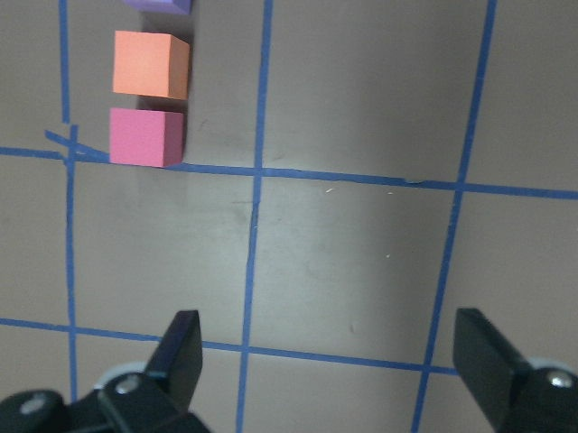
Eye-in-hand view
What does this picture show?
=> It shows a grey surface marked with a grid of blue lines, with a pink block, an orange block and part of a purple one at the upper left, and two black gripper fingers at the bottom.
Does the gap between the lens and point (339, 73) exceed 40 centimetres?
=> Yep.
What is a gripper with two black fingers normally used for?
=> It is used for grasping, holding and moving objects.
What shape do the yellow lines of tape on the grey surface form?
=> The lines are blue rather than yellow, and they form a grid.
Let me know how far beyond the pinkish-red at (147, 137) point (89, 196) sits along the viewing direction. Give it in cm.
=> I'd say 8.0 centimetres.
